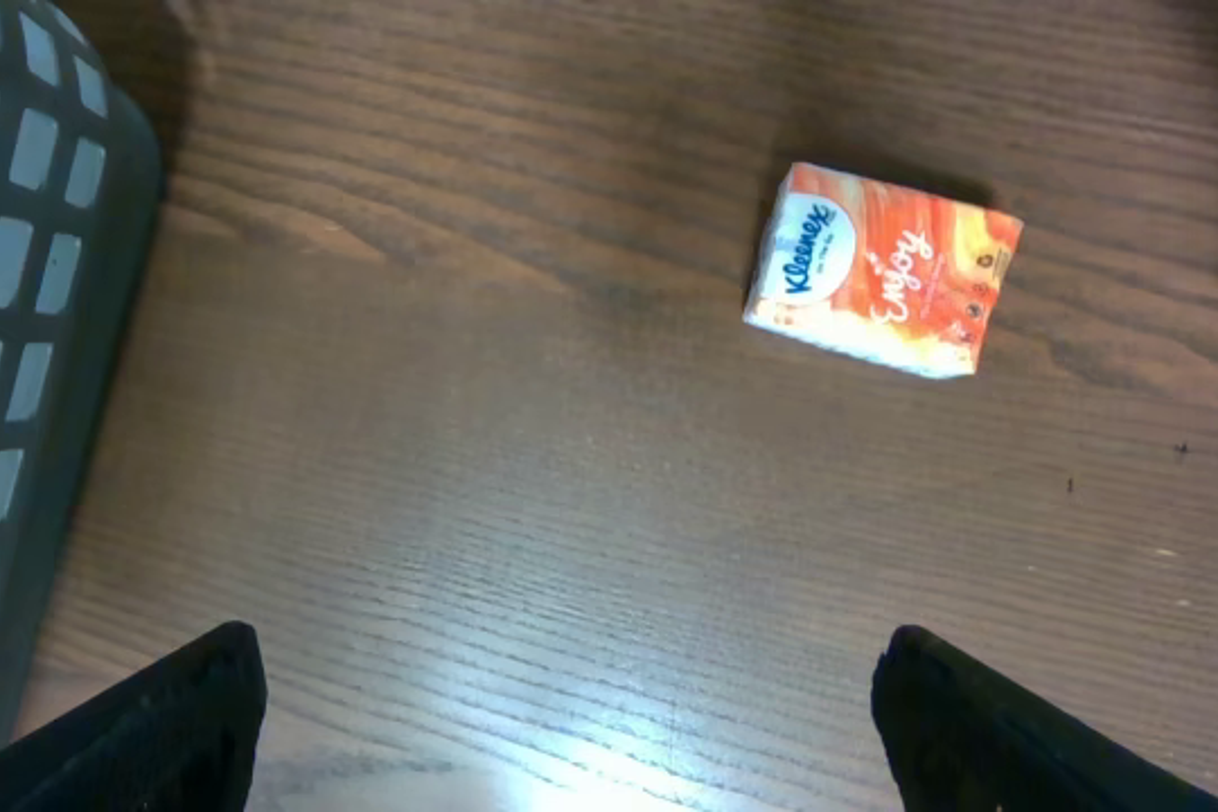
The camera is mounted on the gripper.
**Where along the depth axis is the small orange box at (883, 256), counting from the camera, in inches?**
Roughly 9.0 inches from the viewpoint.

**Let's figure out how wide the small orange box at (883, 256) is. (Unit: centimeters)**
7.3 centimeters

